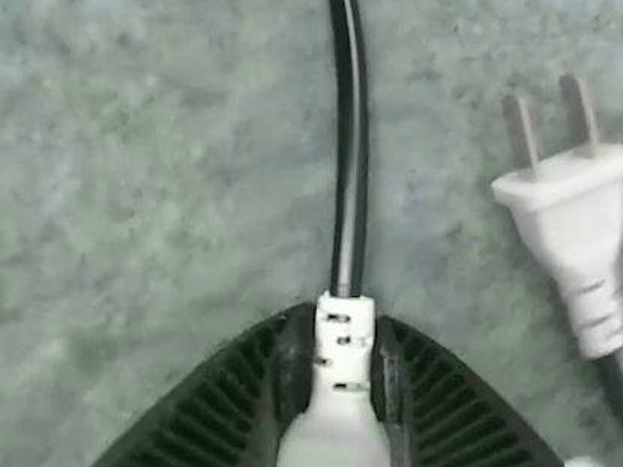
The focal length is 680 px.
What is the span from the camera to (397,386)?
4.25 inches

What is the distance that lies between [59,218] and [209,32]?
3.6 cm

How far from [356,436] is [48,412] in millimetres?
48

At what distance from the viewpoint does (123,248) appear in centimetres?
10.9

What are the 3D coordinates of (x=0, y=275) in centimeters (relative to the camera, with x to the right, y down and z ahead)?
(-4.6, 0.6, 10.6)

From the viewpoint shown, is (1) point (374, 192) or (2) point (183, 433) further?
(1) point (374, 192)

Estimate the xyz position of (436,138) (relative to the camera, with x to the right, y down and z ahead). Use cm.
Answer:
(2.2, -1.7, 11.7)

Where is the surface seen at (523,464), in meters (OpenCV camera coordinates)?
(0.028, 0.031, 0.088)

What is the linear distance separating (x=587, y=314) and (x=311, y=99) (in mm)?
63

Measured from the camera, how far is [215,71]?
10.9cm

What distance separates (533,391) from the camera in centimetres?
12.7

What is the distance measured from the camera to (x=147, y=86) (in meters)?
0.11

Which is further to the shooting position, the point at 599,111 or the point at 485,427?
the point at 599,111

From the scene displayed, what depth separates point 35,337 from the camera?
10.8cm

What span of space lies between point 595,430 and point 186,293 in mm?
84

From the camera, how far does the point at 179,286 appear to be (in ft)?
0.37

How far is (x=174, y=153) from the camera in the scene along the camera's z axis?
109 millimetres

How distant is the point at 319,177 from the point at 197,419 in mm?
43

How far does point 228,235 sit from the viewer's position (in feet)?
0.37

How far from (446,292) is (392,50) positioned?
44mm
